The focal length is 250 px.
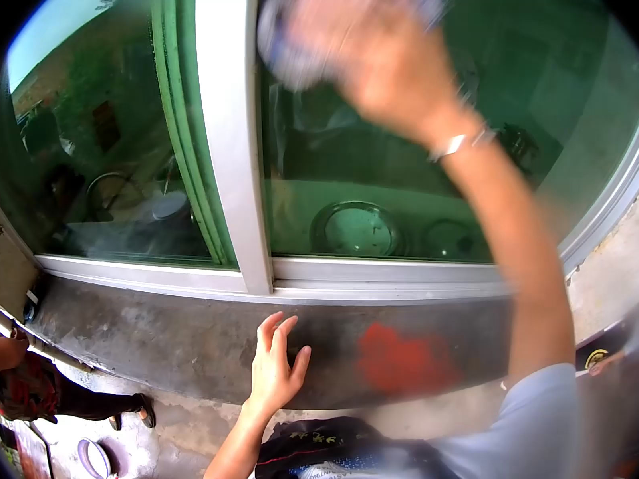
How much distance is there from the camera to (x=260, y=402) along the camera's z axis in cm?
28.0

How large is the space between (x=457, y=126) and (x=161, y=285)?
0.510 metres

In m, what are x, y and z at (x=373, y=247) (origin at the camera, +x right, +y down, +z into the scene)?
(0.172, 0.023, 0.768)

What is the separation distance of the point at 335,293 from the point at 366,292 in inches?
2.23

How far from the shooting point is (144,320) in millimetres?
383

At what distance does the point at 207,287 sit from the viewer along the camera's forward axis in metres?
0.394

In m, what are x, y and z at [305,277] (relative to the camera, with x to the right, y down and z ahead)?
(-0.025, 0.067, 0.432)

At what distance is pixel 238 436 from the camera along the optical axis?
0.257m

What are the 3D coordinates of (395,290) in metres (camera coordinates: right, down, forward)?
(0.143, 0.096, 0.441)

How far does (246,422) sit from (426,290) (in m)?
0.395

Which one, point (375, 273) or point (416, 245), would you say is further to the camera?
point (416, 245)

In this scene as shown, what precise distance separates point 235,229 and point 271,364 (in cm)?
18.9

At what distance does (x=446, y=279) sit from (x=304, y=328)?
0.965ft

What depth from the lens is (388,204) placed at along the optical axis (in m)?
0.931

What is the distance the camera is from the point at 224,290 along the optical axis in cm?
39.7

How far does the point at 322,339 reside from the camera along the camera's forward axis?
0.410 metres

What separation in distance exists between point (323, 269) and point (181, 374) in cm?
32.5

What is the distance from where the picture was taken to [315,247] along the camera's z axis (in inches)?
29.53

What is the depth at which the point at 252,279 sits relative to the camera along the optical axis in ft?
1.230
